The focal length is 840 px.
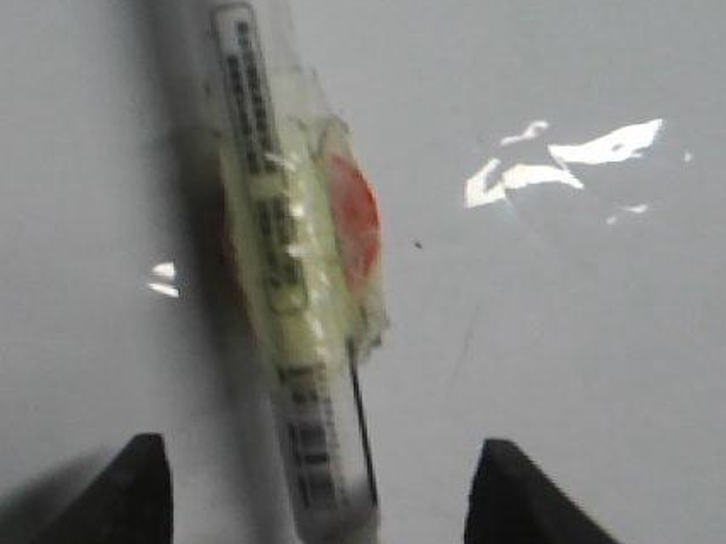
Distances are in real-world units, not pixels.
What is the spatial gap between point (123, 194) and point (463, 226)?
0.066 m

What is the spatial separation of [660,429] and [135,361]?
0.128 metres

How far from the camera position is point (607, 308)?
0.186 m

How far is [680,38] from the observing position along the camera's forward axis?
0.600ft

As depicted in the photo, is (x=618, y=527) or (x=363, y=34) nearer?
(x=363, y=34)

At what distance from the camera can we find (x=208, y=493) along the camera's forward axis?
5.70 inches

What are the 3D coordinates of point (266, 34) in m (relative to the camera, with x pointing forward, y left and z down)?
(0.119, 0.014, -0.034)

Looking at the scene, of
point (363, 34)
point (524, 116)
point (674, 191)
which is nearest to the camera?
point (363, 34)

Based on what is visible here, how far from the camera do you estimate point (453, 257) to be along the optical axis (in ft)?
0.531

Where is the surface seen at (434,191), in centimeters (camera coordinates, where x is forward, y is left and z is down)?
(15.7, -1.3, -1.5)

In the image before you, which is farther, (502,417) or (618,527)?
(618,527)

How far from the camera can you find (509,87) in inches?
6.38

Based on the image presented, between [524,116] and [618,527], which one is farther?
[618,527]

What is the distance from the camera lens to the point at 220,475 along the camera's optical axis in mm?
145

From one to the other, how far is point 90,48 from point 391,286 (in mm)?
67

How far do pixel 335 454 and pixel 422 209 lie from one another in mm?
51

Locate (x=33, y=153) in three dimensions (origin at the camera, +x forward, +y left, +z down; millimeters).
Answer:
(120, 48, -17)

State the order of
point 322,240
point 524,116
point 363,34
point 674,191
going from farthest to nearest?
point 674,191
point 524,116
point 363,34
point 322,240

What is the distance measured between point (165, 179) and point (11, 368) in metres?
0.037

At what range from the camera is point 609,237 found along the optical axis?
0.183m

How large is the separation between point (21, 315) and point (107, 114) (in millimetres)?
33

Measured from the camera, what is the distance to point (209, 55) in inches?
4.55

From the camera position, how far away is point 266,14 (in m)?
0.120
